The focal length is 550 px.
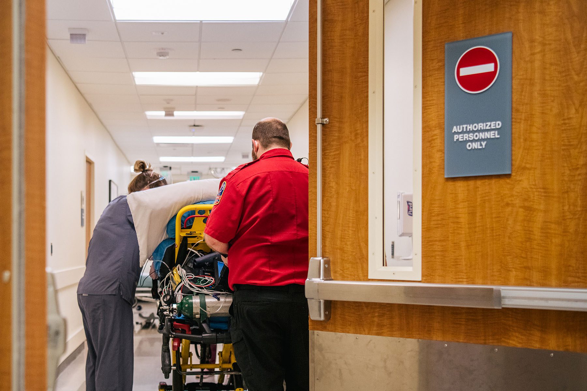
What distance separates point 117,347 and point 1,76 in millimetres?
2595

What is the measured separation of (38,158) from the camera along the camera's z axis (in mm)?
834

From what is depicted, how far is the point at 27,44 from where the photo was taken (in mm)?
818

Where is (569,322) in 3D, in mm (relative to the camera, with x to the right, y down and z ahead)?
(860, 395, 1702)

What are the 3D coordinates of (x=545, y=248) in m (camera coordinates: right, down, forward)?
(0.80, 0.17, 1.74)

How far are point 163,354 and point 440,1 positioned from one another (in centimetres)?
227

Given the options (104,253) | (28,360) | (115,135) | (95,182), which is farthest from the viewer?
(115,135)

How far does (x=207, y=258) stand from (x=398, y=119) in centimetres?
169

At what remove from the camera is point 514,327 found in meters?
1.78

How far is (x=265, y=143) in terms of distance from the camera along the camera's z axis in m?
2.63

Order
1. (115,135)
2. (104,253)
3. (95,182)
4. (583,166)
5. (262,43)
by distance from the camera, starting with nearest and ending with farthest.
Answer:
(583,166) → (104,253) → (262,43) → (95,182) → (115,135)

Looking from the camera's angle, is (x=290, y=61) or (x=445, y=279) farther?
(x=290, y=61)

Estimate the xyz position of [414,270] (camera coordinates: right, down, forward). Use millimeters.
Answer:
(430, 265, 1940)

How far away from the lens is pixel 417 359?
6.35 feet

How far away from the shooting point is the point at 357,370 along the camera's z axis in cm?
202

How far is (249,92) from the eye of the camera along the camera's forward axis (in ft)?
23.8

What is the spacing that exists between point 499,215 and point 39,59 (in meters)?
1.47

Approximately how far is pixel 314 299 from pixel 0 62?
1.44m

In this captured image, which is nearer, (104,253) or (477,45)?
(477,45)

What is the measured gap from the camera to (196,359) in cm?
539

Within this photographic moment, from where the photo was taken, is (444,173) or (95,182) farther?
(95,182)

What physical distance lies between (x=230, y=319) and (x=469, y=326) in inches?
58.5

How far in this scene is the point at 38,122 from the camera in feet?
2.73
